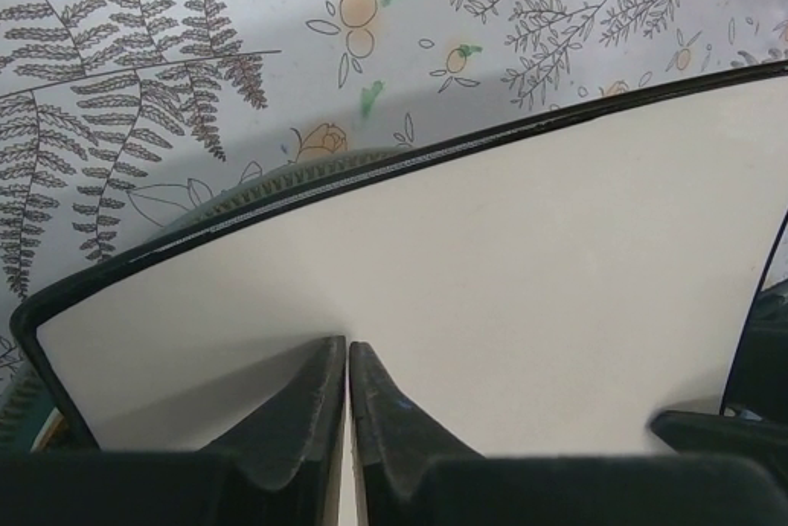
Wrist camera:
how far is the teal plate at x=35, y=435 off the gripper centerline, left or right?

My estimate is 0.068 m left.

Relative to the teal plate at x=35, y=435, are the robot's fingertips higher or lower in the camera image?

In the camera image, the robot's fingertips appear higher than the teal plate at x=35, y=435.

